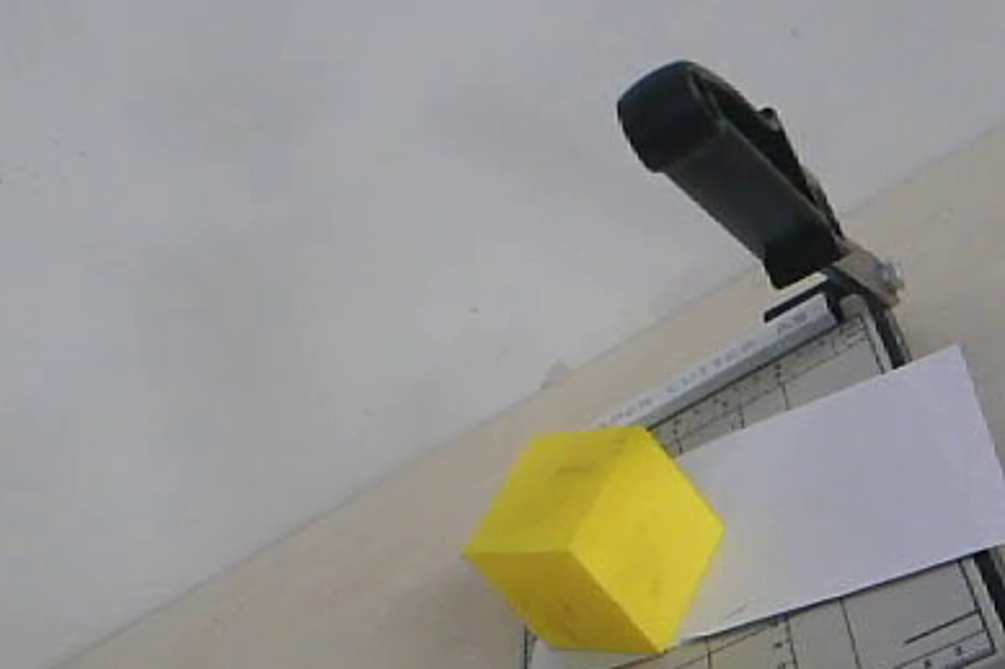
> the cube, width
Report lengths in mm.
81 millimetres
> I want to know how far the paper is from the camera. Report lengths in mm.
455 millimetres
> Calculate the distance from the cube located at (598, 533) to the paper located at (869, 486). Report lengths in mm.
100 millimetres
